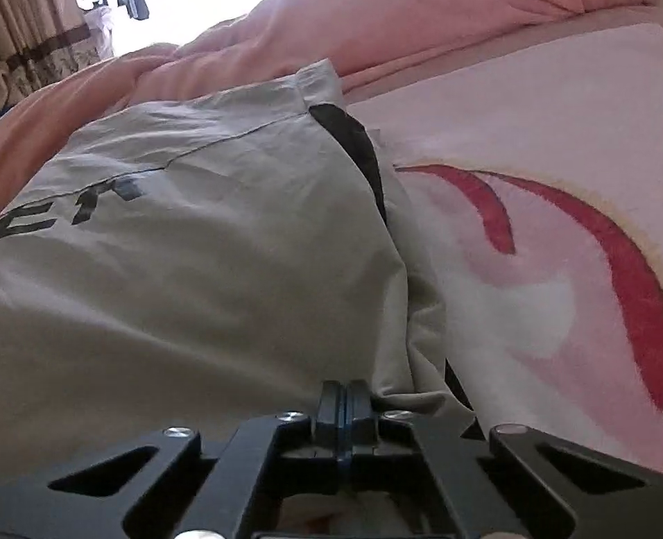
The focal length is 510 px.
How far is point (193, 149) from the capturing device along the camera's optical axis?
258mm

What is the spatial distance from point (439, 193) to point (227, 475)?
231 mm

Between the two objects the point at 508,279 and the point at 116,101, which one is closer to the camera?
the point at 508,279

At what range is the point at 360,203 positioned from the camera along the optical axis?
0.633 ft

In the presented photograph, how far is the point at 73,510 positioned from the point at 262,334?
0.118 m

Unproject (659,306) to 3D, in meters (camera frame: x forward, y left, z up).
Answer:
(0.159, -0.117, -0.013)

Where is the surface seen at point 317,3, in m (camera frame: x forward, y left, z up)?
(0.666, 0.023, 0.376)

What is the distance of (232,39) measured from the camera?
2.343 ft

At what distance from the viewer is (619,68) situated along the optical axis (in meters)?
0.359

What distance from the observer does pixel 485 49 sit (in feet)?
1.835

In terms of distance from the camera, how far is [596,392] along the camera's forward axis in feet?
0.471

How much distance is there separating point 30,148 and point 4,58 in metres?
2.019

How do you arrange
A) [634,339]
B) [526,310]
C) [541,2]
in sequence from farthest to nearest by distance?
[541,2]
[526,310]
[634,339]

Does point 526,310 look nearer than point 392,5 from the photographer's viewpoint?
Yes

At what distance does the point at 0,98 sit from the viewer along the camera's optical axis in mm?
1972

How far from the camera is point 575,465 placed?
0.242ft

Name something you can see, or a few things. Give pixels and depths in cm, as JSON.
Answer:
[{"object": "bed cover", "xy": [661, 224], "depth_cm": 19.2}]

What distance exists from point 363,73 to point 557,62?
0.254 m
